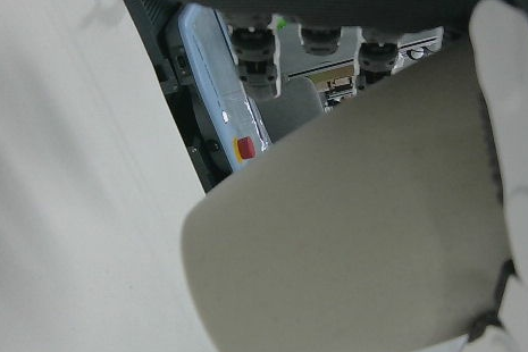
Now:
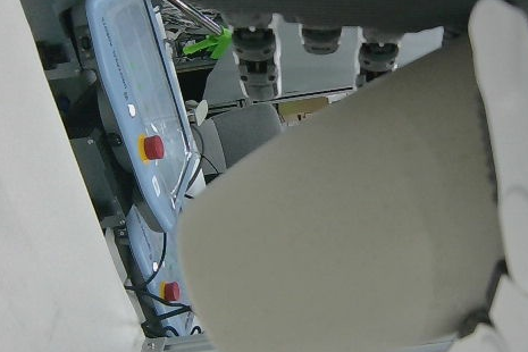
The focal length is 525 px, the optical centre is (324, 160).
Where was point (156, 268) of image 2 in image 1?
hidden
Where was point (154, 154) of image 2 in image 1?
[248, 154]
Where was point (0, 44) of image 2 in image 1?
[137, 83]
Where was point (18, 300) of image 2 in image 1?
[184, 303]
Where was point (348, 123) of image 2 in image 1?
moved
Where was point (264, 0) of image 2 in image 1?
on the gripper
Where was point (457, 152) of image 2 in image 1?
moved
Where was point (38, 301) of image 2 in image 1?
hidden
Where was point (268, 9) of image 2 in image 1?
on the gripper
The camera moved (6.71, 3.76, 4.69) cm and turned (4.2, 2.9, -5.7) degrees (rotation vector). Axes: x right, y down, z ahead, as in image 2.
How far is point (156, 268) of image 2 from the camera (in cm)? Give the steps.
Match in image 1: hidden, so can't triangulate
Estimated depth ≈ 76.6 cm
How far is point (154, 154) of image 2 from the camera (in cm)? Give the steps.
Match in image 1: (248, 154)
Lens distortion: small
Corrected for the turn = (248, 154) rotated by (-4.2, -2.9, 5.7) degrees = (220, 184)
Parallax in x = 220 − 154 = 66 px
Pixels from centre = 220 − 324 = -104 px
Depth = (focal length × move right − pixels from centre × move ahead) / parallax = (525 × 6.71 − (-104) × 4.69) / 66 = (3522.75 − (-487.76)) / 66 = 4010.51 / 66 = 60.8 cm
